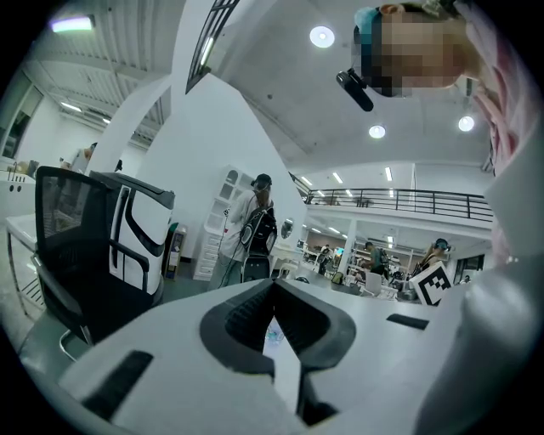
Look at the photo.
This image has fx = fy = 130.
How far away does the surface at x=166, y=275 sit from the point where this was shot, in m? Round it.
Answer:
1.2 meters
The surface at x=172, y=287 is how far from the camera, in m? Round it.
Answer:
1.2 meters
how much further is the surface at x=365, y=114 than the surface at x=169, y=153 from the cam
Answer in m. Round it.
Answer:
1.6 meters
Which is closer: the surface at x=335, y=155, the surface at x=197, y=116?
Answer:
the surface at x=197, y=116
From this vantage point, how far off is the surface at x=314, y=108, in m? Round it.
Answer:
3.9 meters
How much is the distance from the surface at x=314, y=108 to the surface at x=169, y=153, in m? Round it.
Answer:
5.1 meters
Length of the straight line joining the surface at x=166, y=275 and the surface at x=172, y=287, in m? Round it.
Answer:
0.2 meters
